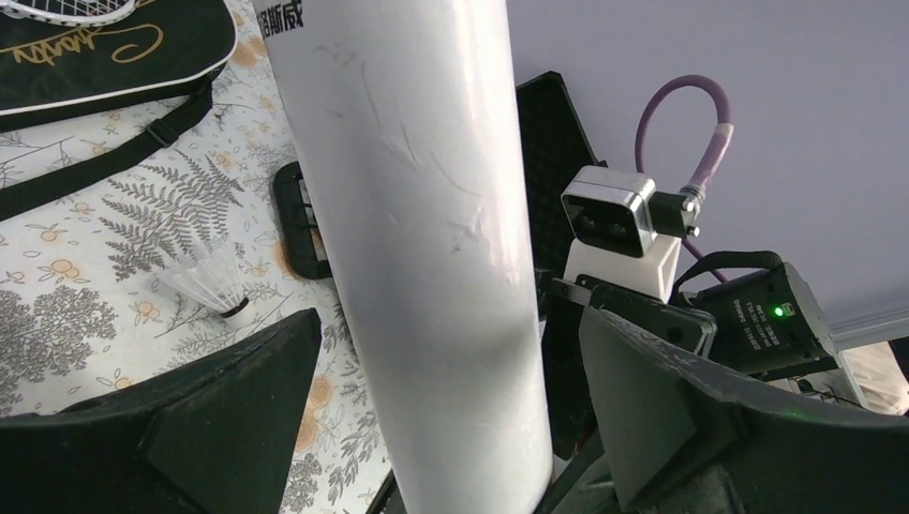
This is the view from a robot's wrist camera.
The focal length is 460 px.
> If the tube stays put and the shuttlecock is nudged sideways toward it, is the shuttlecock nudged left or right?
right
> After a quarter turn clockwise of the image, which of the tube or the shuttlecock lies closer to the left edge?
the shuttlecock
> Does a rightward nudge carry the bag @ (84, 70) away from the centre or toward the centre of the image?
toward the centre
> With focus locked on the shuttlecock, does the tube sit behind the focus or in front of the focus?
in front of the focus
> Which half of a mirrored copy of this photo contains the shuttlecock, left or right?
right
